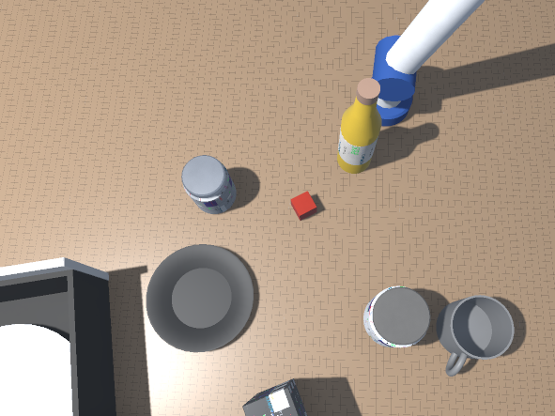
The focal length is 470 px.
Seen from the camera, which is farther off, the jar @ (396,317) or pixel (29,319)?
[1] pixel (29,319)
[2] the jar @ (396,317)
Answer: [1]
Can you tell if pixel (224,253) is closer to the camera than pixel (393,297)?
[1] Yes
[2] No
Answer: [2]
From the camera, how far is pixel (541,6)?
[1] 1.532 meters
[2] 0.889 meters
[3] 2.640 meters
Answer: [2]
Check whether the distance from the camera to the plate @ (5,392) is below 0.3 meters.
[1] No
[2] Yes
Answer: [1]
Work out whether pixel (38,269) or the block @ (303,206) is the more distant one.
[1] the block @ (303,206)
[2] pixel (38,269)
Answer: [1]
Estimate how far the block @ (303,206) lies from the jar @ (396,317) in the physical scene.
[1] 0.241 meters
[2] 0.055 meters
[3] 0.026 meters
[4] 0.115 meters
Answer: [1]
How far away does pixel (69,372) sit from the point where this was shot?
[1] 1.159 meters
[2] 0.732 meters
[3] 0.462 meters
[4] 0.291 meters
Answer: [2]
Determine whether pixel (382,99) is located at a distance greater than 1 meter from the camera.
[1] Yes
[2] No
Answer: [2]
